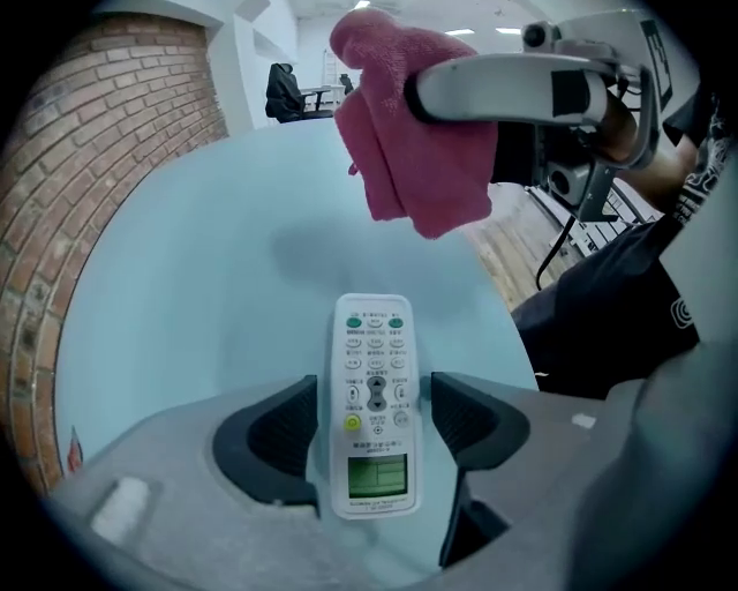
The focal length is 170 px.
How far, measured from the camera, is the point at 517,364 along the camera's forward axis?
0.106 metres

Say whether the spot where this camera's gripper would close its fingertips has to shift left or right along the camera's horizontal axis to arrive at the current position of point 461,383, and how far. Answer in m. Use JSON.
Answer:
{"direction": "right", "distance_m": 0.031}

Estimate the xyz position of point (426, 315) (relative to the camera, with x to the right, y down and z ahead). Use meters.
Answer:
(0.037, 0.017, 0.118)

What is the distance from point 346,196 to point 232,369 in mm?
184

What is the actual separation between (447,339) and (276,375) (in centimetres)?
11.2

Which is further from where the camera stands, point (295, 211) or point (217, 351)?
point (295, 211)

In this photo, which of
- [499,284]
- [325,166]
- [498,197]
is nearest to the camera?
[325,166]

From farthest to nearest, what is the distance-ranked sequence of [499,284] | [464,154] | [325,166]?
[499,284], [325,166], [464,154]

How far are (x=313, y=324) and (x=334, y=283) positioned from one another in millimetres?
33

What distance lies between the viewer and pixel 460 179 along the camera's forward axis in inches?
2.82

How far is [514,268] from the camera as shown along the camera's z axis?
4.463ft

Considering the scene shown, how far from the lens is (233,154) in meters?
0.242

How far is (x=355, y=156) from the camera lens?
0.073 m

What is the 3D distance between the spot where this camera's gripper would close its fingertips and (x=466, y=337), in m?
0.062

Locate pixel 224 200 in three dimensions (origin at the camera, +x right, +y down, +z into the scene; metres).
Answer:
(-0.185, -0.113, 0.163)

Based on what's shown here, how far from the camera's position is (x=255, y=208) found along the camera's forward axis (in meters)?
0.156

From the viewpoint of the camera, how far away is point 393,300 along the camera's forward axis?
103 mm

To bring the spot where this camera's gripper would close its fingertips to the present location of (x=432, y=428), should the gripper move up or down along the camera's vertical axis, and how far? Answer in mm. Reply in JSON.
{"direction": "down", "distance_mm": 29}

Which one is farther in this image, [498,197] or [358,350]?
[498,197]

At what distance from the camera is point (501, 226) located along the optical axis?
5.215ft

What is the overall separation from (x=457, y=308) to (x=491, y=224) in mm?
2028

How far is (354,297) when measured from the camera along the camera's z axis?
0.096 metres

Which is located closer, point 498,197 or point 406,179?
point 406,179

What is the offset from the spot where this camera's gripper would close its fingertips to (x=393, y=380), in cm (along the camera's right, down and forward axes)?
(0.2, -1.0, -3.1)

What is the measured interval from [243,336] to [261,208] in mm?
136

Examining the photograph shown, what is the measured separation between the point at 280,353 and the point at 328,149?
12.07 inches

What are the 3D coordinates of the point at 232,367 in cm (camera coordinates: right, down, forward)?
(-9.0, 4.9, 8.8)
